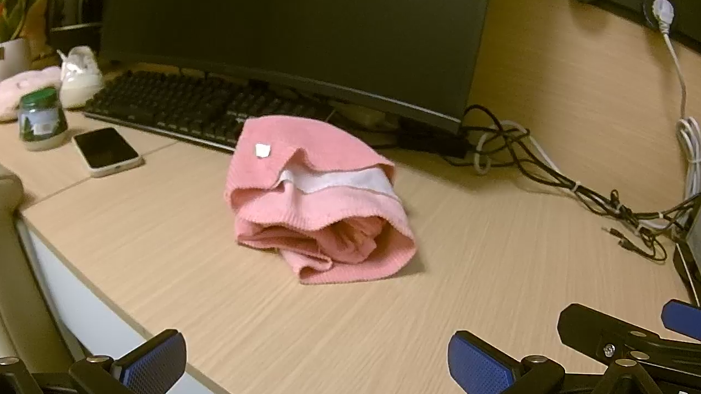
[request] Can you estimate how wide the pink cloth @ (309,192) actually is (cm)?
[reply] Maybe 15.5 centimetres.
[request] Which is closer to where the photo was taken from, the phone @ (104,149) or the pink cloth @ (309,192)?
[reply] The pink cloth sits closer.
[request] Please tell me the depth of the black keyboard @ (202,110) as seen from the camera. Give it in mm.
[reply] The black keyboard @ (202,110) sits about 599 millimetres away.
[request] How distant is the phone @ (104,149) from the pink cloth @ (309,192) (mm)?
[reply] Roughly 344 millimetres in a straight line.
